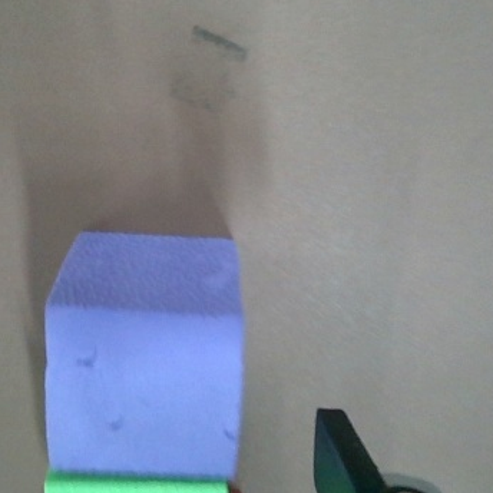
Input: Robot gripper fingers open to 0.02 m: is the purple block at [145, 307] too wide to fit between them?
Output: Yes.
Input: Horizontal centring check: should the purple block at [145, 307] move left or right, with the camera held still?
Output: Right.
